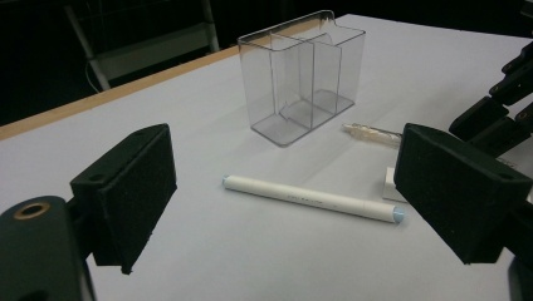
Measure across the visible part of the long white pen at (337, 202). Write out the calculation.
Real span ≈ 14.6 cm
Opposite edges: (222, 179), (402, 215)
Apparent span = sqrt((402 - 222)^2 + (215 - 179)^2) = 184 px
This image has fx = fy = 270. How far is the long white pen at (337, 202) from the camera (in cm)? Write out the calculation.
Distance = focal length * real span / apparent span = 270 * 14.6 / 184 = 21.4 cm
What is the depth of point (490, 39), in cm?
46.5
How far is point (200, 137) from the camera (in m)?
0.315
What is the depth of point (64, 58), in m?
1.434
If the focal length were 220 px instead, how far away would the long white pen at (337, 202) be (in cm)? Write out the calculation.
Distance = focal length * real span / apparent span = 220 * 14.6 / 184 = 17.5 cm
